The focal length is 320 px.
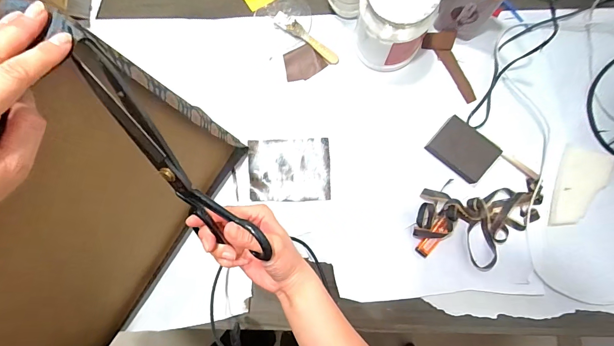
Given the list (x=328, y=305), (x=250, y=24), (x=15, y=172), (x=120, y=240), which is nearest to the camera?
(x=15, y=172)

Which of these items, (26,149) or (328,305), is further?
(328,305)

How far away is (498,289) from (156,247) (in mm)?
561

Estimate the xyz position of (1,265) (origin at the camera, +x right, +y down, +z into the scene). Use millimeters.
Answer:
(-295, 89, 310)

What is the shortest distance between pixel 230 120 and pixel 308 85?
151mm

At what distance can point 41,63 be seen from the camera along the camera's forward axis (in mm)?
211

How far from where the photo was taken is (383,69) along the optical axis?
0.548 m

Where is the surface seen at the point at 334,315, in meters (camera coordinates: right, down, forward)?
(0.032, 0.161, 0.365)

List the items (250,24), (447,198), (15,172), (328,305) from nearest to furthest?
(15,172) < (328,305) < (447,198) < (250,24)

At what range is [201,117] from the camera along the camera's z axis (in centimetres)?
41.7

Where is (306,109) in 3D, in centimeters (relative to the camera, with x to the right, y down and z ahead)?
(-0.1, -11.2, 56.8)

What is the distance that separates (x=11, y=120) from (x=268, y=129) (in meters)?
0.374

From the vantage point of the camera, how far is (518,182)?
1.732ft

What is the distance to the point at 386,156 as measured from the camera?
0.550m

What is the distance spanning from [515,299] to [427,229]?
0.639 feet

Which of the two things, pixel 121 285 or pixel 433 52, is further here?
pixel 433 52

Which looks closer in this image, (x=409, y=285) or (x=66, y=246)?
(x=66, y=246)

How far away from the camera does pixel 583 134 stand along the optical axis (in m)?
0.537

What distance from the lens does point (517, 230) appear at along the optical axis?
51.2 cm

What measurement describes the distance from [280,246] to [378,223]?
0.263m

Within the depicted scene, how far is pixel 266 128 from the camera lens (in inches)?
22.30

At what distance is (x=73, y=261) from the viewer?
1.317 ft

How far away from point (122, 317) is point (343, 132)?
0.479 m
